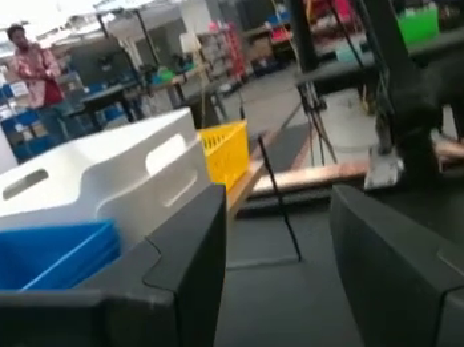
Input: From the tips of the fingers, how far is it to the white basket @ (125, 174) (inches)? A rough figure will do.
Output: 9 inches
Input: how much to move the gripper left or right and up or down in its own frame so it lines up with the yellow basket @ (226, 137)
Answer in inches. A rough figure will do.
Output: left 1 inch, down 5 inches
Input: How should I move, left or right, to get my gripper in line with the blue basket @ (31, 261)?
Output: left
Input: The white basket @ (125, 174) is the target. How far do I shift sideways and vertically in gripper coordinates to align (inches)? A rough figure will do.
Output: left 4 inches, down 3 inches
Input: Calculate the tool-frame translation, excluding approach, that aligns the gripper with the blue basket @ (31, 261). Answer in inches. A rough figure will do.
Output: left 7 inches, down 7 inches
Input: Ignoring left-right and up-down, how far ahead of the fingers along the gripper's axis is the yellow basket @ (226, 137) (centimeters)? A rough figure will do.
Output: 38 centimeters
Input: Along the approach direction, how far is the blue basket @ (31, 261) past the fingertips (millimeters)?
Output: 194 millimeters
